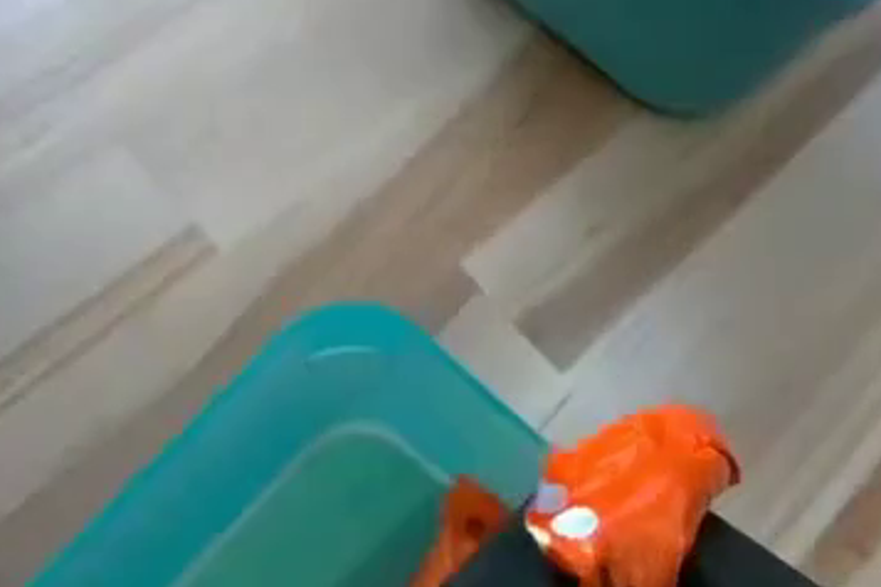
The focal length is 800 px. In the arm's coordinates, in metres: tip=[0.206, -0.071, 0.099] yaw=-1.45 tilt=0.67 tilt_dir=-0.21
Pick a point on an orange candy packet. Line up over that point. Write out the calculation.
Orange candy packet: at (640, 469)
Going straight down, the gripper lands at: (480, 574)
Error right in the image: about -0.006 m (measured parallel to the ground, though from here the point appears right of the landing spot)
Error up in the image: about 0.004 m
Image right, in the arm's axes = (cos(yaw), sin(yaw)) = (cos(-1.45), sin(-1.45)) = (0.121, -0.993)
Image up, in the arm's axes = (-sin(yaw), cos(yaw)) = (0.993, 0.121)
Move = error right * image right + error up * image up = -0.006 * (0.121, -0.993) + 0.004 * (0.993, 0.121) = (0.003, 0.006) m
Goal = tip + move = (0.206, -0.071) + (0.003, 0.006) = (0.209, -0.065) m
Distance to move = sqrt(0.003^2 + 0.006^2) = 0.007 m
Lined up before moving (within 0.02 m)? 0.007 < 0.02, so yes
